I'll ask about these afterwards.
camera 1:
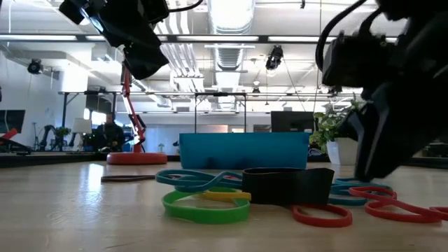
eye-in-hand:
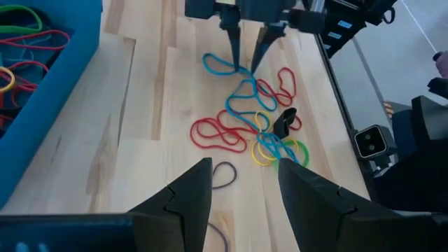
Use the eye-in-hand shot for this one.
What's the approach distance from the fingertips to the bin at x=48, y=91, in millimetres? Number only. 99
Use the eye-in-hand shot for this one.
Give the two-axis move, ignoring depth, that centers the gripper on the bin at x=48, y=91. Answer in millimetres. left by 166 and up by 19
